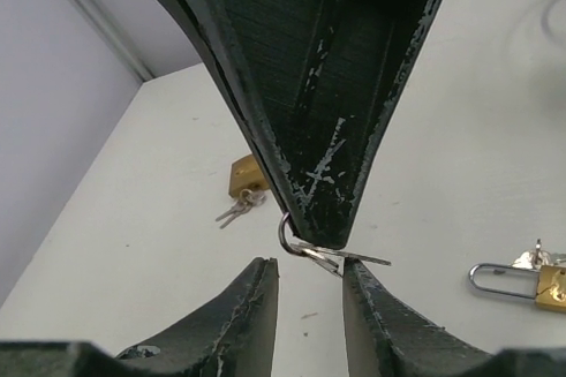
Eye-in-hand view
(1) hmm, the brass padlock at pixel (559, 285)... left of my hand or right?
Solution: right
(2) What's the forward offset of the brass padlock at pixel (559, 285) from the fingertips along the tool axis? Report lengths in metres. Leave out the unit.
Solution: 0.074
